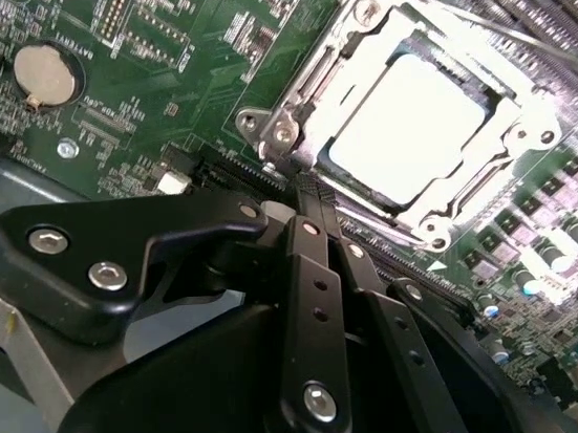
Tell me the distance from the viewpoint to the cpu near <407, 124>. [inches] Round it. 6in
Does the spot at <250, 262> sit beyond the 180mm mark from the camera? no
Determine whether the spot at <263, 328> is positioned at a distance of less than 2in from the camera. no
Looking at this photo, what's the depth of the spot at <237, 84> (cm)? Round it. 14cm
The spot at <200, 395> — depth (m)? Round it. 0.06m
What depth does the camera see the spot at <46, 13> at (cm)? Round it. 13cm
